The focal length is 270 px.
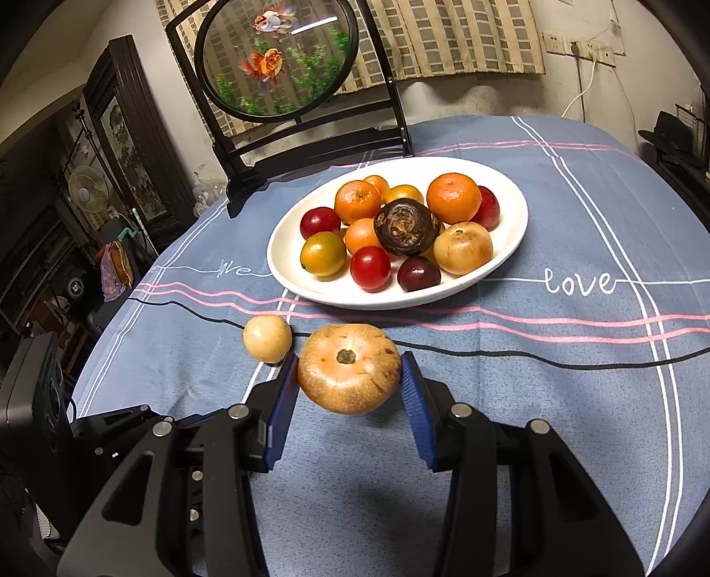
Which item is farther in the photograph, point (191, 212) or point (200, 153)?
point (191, 212)

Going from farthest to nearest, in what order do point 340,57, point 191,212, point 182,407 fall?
point 191,212 → point 340,57 → point 182,407

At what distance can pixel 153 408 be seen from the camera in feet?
0.65

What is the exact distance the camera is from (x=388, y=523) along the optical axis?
0.340 ft

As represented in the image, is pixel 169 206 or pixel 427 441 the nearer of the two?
pixel 427 441

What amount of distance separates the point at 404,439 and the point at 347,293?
12.3 centimetres

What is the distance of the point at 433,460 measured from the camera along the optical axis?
64 mm

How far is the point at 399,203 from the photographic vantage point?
0.19 m

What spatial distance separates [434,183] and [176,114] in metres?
1.61

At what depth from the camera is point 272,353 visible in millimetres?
194

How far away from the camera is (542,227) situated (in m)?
0.20

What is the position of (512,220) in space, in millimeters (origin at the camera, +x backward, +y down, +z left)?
(-200, -59, -138)

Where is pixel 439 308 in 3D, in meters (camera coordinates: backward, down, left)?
(-0.193, 0.014, -0.065)

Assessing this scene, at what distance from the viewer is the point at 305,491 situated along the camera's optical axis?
0.13m

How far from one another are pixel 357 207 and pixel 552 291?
0.18 meters

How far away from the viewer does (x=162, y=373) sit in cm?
22.8

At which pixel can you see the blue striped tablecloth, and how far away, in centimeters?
[555, 400], 11.3 centimeters

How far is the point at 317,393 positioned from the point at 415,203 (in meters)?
0.15
